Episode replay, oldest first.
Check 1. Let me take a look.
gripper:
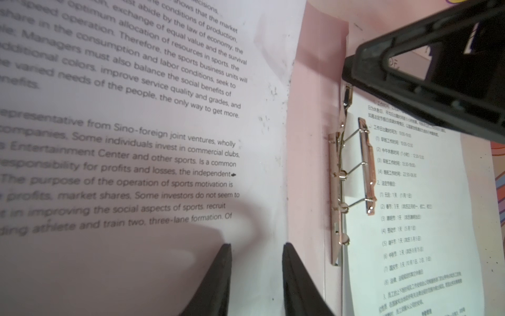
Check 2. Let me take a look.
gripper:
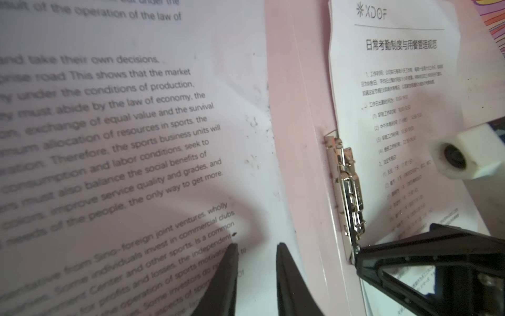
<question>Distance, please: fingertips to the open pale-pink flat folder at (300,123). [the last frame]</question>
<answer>about 83 mm</answer>
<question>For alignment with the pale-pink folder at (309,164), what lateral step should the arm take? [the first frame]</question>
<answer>43 mm to the right</answer>
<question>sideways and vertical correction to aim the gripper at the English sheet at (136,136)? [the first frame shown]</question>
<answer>54 mm to the left / 58 mm up</answer>
